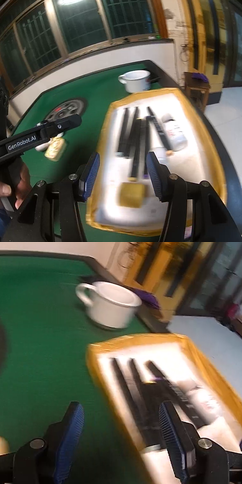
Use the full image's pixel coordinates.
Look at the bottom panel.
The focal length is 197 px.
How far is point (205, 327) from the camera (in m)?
2.793
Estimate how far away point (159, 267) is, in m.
1.387
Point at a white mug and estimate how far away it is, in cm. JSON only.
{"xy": [109, 303], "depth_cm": 31.6}
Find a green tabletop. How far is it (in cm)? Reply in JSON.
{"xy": [34, 311], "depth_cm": 32.5}
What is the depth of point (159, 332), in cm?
42.1
